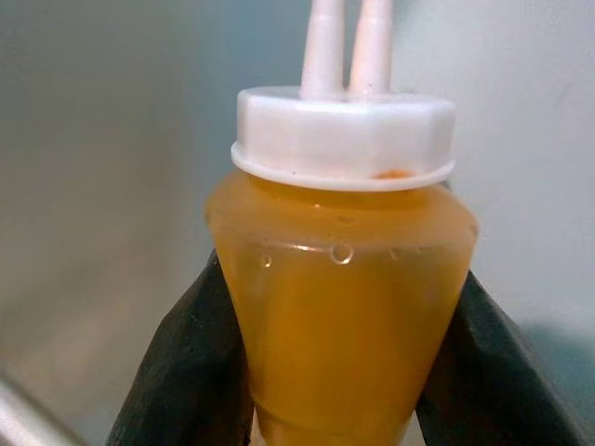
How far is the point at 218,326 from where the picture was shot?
0.060 m

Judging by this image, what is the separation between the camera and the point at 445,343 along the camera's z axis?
6.3 centimetres

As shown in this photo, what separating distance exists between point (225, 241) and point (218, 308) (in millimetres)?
11

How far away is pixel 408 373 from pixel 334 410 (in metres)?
0.014

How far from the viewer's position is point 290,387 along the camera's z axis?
61mm

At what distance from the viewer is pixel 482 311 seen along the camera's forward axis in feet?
0.202

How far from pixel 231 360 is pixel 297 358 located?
0.011 meters

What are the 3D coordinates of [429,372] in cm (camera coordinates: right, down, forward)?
(2.3, 2.7, 6.5)

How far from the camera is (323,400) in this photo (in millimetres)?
61

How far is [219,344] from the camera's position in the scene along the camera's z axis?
0.059 metres

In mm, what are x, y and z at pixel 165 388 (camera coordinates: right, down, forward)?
(-19, 25, 55)

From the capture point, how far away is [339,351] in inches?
2.27

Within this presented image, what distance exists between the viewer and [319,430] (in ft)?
0.207

